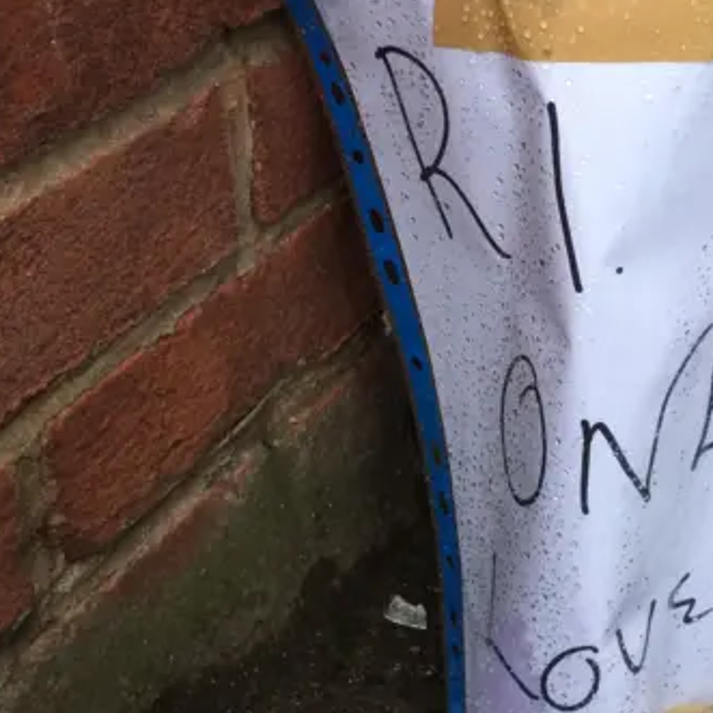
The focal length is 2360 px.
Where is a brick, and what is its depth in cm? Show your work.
Location: (203, 380)
Endpoints: (57, 513), (358, 238)
Apparent size = sqrt((358 - 57)^2 + (513 - 238)^2) = 408 px
True size: about 16.0 cm
Distance = focal length * true size / apparent size = 2360 * 16.0 / 408 = 92.5 cm
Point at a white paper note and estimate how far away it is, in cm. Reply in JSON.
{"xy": [662, 356], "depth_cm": 83.1}
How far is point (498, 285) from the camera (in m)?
0.84
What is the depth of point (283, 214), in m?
0.94
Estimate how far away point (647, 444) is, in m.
0.84
